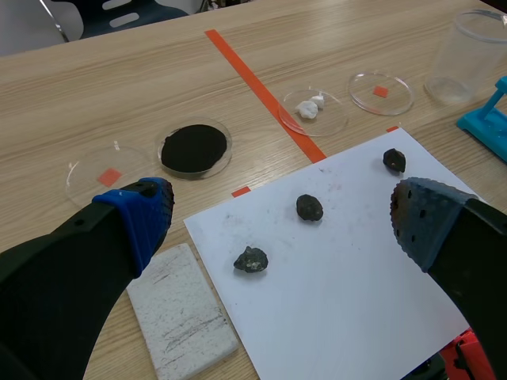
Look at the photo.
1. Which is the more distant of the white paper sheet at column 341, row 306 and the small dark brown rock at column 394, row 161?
the small dark brown rock
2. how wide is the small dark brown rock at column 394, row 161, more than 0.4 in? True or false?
true
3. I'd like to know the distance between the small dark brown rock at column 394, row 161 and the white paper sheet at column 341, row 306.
around 0.176 m
